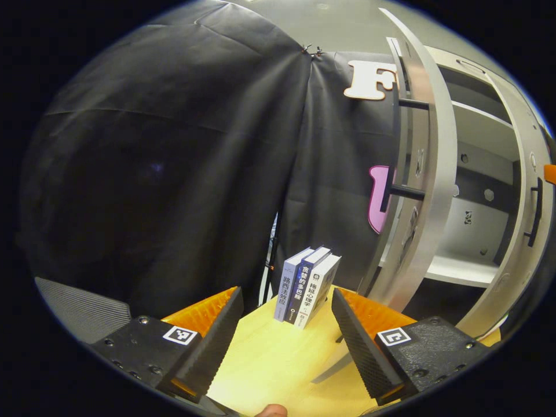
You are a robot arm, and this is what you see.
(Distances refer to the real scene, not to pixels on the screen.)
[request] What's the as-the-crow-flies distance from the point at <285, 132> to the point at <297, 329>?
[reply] 789 millimeters.
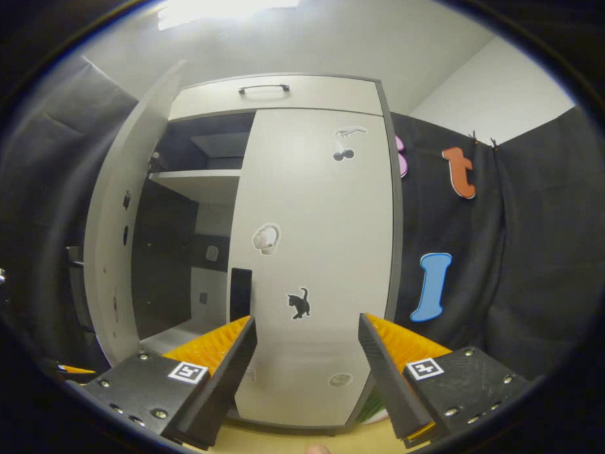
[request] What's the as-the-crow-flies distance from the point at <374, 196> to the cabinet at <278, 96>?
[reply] 318 millimeters.
